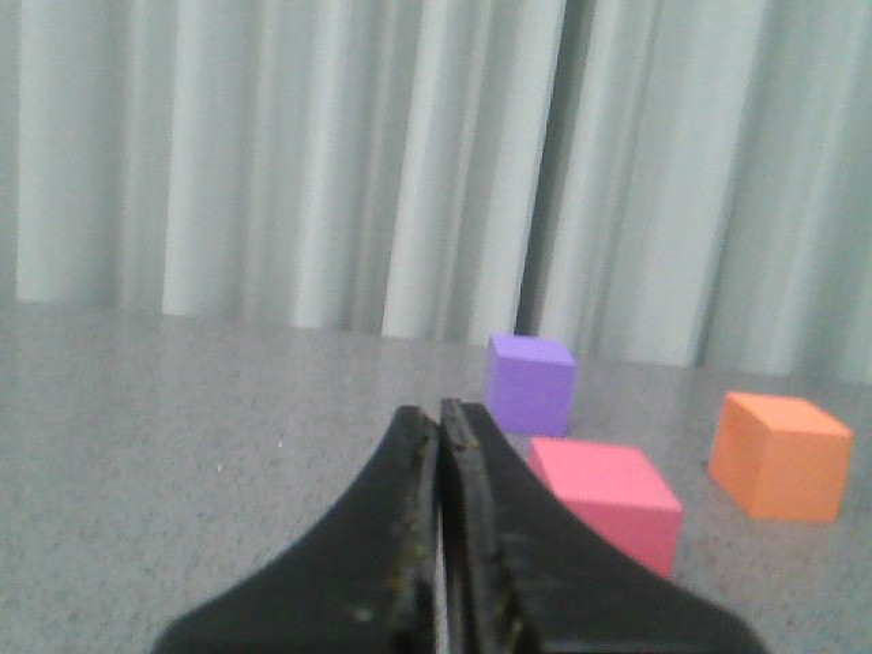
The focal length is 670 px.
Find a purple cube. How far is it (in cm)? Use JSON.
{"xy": [530, 386], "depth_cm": 50.8}
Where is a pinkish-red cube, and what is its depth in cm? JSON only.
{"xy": [609, 500], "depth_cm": 30.3}
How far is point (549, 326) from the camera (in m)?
0.743
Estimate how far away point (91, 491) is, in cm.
36.6
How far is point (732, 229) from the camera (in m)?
0.763
